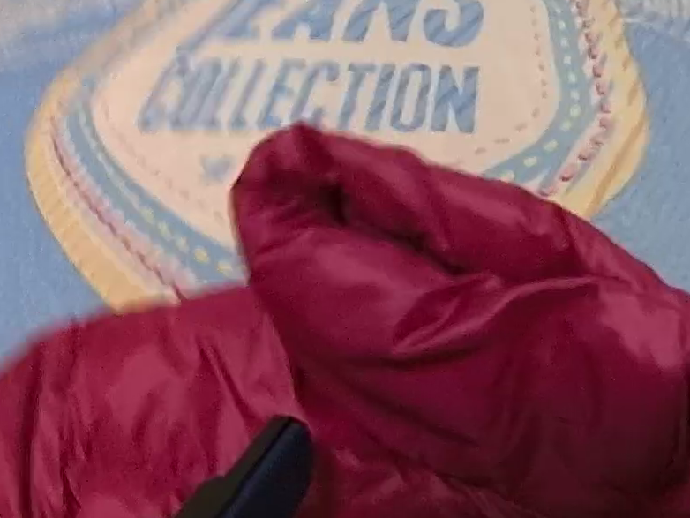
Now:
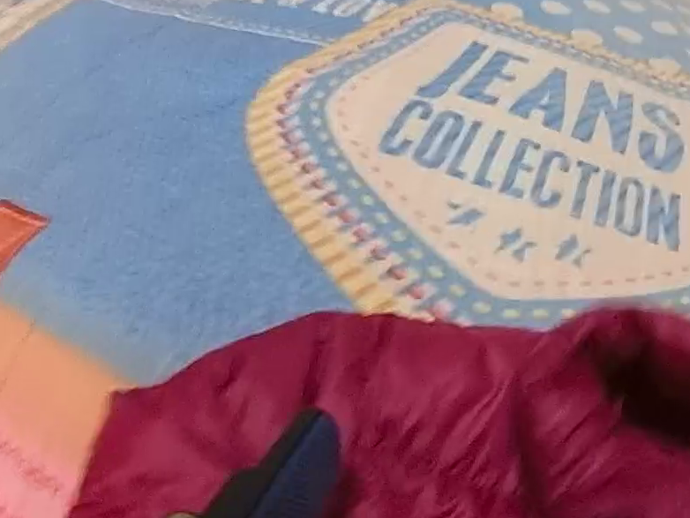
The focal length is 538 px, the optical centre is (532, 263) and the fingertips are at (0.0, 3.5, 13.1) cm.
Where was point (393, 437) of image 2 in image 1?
[93, 448]
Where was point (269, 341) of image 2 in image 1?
out of view
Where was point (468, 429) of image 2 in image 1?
[164, 417]
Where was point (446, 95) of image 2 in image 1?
[207, 43]
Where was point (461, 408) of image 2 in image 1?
[155, 395]
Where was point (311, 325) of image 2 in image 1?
[29, 347]
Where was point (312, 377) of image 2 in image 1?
[32, 402]
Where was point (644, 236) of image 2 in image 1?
[428, 127]
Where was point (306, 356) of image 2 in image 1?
[25, 382]
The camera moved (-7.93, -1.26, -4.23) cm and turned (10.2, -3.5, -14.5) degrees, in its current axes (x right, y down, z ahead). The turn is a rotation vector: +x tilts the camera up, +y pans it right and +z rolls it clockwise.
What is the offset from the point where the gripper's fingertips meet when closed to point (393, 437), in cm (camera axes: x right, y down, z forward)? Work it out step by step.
Match in image 1: (93, 448)
Lens distortion: too large to triangulate
Estimated depth ≈ 13.7 cm
Right of the camera ≈ -3.8 cm
Down from the camera ≈ 4.7 cm
Offset = (right, down, depth) - fingertips = (-3.8, 4.7, 13.7) - (0.0, 3.5, 13.1) = (-3.8, 1.2, 0.6) cm
Between the fingers? maybe
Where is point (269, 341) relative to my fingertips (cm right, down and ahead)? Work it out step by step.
Match in image 1: out of view, so can't triangulate
Estimated depth ≈ 14.1 cm
Right of the camera ≈ -7.6 cm
Down from the camera ≈ 2.3 cm
Offset = (right, down, depth) - fingertips = (-7.6, 2.3, 14.1) - (0.0, 3.5, 13.1) = (-7.6, -1.2, 1.0) cm
Between the fingers? no
